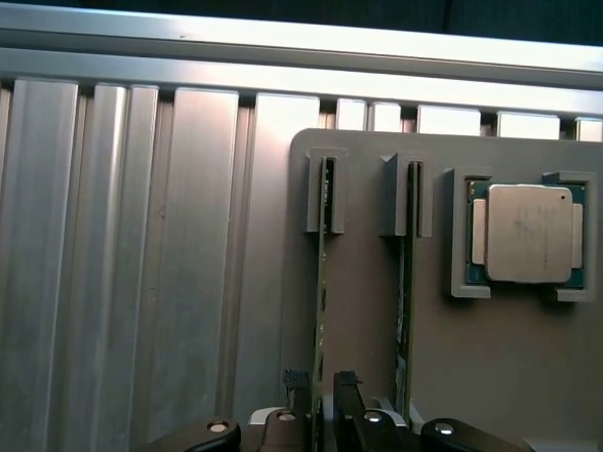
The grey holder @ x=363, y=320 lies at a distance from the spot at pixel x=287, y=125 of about 100 mm.
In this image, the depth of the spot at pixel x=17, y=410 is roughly 191 mm.
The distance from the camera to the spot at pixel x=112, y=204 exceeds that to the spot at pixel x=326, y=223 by 26 mm.
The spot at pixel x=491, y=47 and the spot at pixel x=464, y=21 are 1057 mm apart.
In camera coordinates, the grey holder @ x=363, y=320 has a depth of 187 mm.
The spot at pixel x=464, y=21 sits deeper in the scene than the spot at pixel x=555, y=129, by 885 mm.
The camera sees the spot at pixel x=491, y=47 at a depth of 201 mm.
